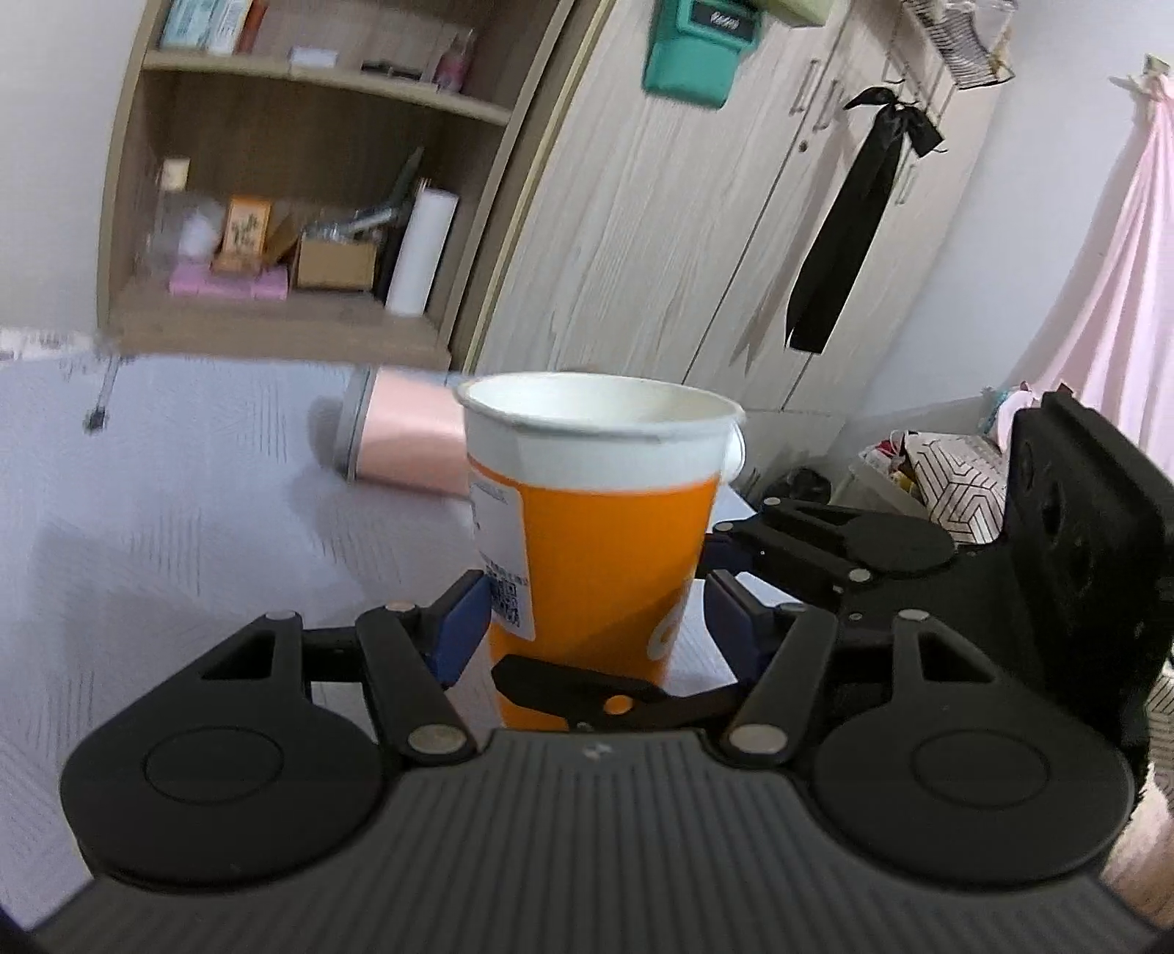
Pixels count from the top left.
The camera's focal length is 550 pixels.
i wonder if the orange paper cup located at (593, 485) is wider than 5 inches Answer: nope
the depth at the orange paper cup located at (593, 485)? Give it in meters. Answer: Close to 0.124 meters.
